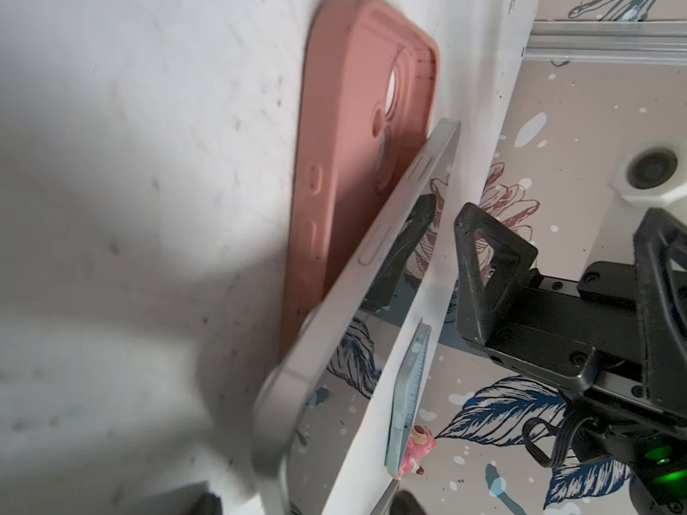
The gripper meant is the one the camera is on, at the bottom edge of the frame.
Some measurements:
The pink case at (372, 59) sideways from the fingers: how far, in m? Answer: Right: 0.020 m
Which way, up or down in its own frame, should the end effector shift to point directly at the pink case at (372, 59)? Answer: Up
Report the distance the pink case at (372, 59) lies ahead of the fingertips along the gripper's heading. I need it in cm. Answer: 5.6 cm
